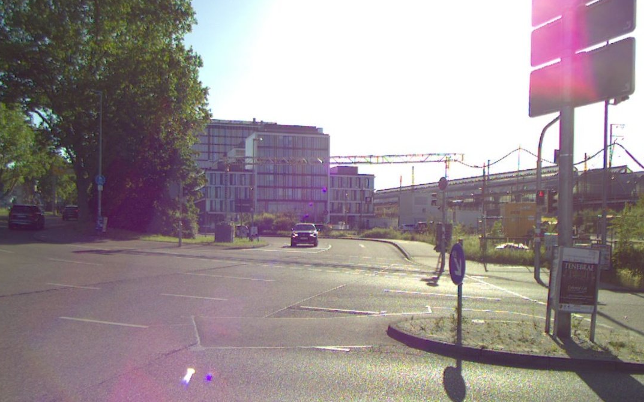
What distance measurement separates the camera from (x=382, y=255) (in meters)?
28.4

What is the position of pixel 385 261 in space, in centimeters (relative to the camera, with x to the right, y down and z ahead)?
(271, 253, 2580)

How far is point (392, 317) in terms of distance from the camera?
918 centimetres

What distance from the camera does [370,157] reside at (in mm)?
38120

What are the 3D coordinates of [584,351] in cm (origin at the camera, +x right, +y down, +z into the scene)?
(319, 177, 734)

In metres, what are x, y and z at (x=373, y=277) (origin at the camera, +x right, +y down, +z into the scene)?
(1.49, 2.20, 17.69)

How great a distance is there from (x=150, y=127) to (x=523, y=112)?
113 feet

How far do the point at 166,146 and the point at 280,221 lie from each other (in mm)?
34823

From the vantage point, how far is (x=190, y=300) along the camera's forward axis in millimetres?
10555

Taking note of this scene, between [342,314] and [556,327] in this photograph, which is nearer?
[556,327]

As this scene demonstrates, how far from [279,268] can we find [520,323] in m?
10.6

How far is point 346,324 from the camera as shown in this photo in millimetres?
8934

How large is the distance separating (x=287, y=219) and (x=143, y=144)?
3616 centimetres

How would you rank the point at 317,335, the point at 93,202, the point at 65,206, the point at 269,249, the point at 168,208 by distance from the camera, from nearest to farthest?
1. the point at 317,335
2. the point at 269,249
3. the point at 93,202
4. the point at 168,208
5. the point at 65,206

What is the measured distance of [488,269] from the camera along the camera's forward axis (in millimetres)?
23711

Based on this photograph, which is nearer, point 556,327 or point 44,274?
point 556,327

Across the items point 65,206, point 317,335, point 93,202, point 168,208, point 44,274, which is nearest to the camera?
point 317,335

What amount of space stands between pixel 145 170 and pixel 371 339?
121 ft

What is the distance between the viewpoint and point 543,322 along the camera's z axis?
8.91 m

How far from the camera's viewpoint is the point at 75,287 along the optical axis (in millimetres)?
11486

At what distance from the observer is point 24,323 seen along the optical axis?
7.60 metres

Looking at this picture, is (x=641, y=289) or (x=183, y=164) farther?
(x=183, y=164)

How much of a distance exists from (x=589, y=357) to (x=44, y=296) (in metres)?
8.70
